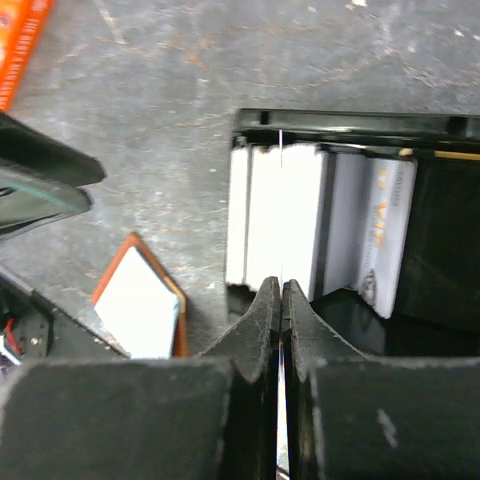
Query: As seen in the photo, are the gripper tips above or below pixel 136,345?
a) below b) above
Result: b
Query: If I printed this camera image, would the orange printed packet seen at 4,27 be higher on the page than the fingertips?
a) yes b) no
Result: a
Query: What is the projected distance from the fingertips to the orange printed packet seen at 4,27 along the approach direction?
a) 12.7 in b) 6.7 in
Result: a
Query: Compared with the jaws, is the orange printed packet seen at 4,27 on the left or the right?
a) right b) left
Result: b
